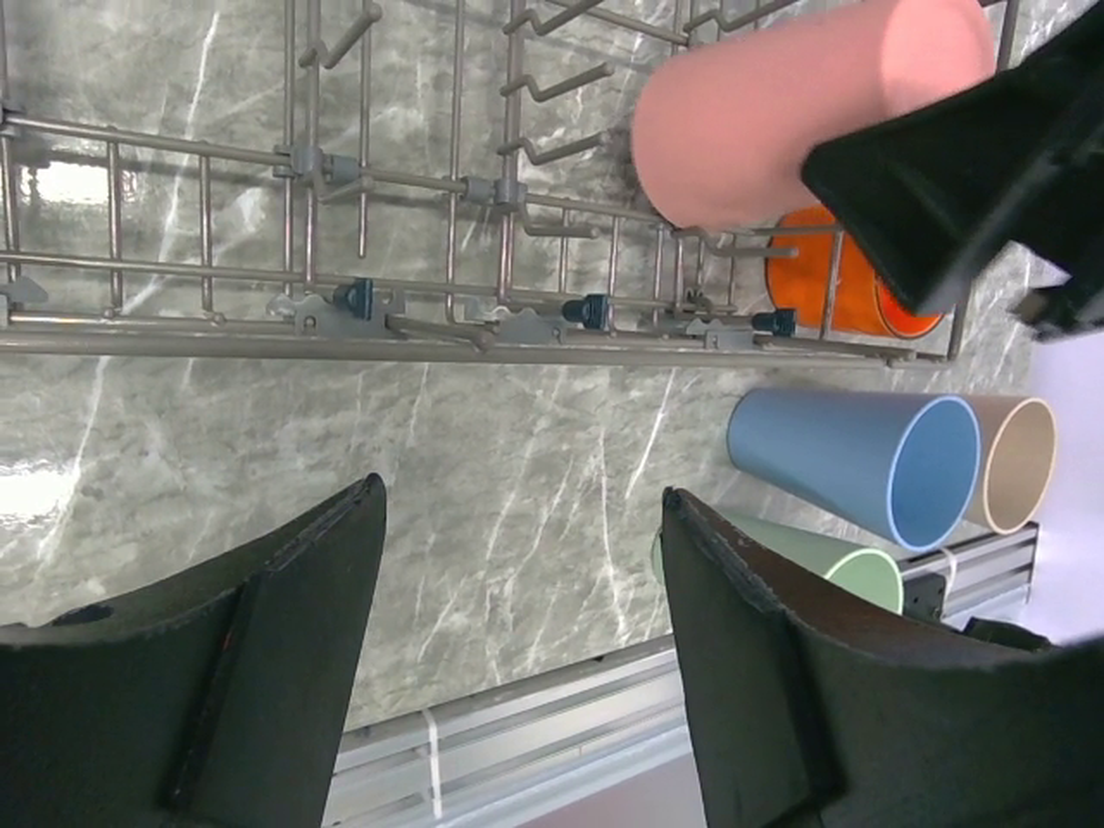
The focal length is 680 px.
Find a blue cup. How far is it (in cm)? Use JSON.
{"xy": [887, 461], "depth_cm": 34.5}
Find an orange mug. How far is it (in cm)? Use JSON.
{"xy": [865, 309], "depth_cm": 39.2}
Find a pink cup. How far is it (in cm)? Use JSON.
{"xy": [730, 119], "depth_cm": 26.5}
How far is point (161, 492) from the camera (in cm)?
28.8
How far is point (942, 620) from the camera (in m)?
0.660
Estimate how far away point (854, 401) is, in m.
0.387
